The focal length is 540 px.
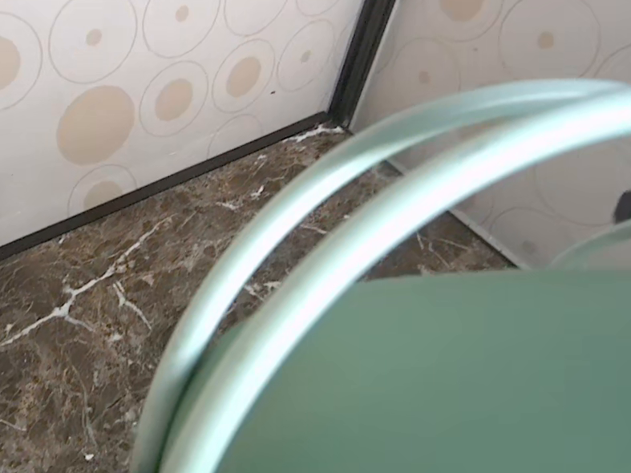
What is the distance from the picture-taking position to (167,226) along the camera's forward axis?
0.65 m

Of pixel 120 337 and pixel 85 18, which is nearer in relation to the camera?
pixel 85 18

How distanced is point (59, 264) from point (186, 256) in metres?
0.15

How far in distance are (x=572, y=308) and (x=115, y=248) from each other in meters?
0.58

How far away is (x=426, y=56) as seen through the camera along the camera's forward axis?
0.81 m

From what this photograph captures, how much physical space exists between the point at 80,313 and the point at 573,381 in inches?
21.36

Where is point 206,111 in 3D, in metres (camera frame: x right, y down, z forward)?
(-0.147, -0.158, 0.712)

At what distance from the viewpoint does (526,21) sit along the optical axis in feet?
2.31

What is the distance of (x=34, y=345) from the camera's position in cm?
50.3

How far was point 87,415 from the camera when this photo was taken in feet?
1.58

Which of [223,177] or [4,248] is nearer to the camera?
[4,248]

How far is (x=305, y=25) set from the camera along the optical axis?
74.5cm

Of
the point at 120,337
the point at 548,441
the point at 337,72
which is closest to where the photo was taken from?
the point at 548,441

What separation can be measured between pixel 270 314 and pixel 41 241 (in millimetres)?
618

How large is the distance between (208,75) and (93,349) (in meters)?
0.35

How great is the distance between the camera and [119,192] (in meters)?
0.69

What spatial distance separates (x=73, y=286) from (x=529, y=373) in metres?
0.56

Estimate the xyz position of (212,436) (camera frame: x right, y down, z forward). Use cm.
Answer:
(-1.3, 2.3, 6.8)

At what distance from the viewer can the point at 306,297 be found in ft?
0.23

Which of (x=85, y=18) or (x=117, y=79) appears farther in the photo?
(x=117, y=79)

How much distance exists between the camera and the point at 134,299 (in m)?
0.57

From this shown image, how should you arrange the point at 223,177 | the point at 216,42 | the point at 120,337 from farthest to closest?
1. the point at 223,177
2. the point at 216,42
3. the point at 120,337

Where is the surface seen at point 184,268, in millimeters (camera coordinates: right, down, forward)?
(-153, 36, 615)
